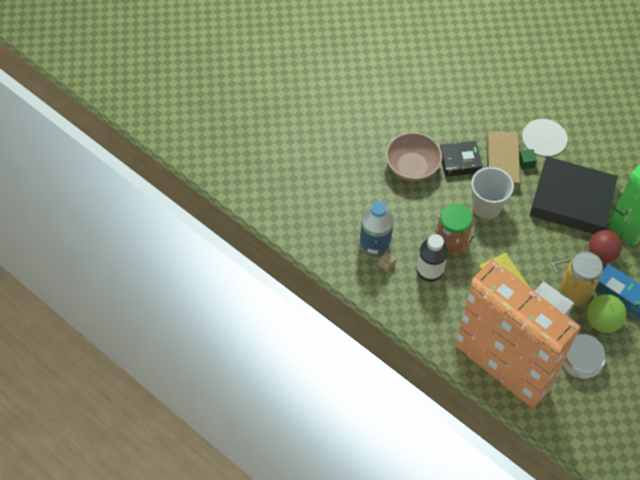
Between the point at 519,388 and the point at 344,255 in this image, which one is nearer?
the point at 519,388

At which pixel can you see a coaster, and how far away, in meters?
(544,137), 2.521 meters

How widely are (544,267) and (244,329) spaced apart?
25.36 inches

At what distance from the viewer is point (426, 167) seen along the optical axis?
2.476 metres

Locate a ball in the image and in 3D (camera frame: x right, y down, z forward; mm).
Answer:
[605,246], at (577, 13, 2317)

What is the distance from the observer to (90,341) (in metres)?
3.179

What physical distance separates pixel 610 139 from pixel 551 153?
14.2 cm

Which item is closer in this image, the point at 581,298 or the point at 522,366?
the point at 522,366

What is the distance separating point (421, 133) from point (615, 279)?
1.751 ft

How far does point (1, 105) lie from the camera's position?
7.361 ft

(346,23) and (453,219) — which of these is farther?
(346,23)

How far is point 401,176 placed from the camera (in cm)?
242.3

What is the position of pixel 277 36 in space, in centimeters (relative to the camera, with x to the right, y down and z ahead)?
(-9.9, -47.2, 265.9)

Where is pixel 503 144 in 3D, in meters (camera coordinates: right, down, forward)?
(0.397, -0.207, 2.480)

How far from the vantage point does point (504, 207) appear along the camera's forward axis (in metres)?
2.433

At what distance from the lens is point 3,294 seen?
3.251m

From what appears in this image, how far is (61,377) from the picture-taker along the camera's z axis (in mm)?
3126

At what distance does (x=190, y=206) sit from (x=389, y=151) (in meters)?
1.087

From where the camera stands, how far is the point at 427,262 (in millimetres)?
2277
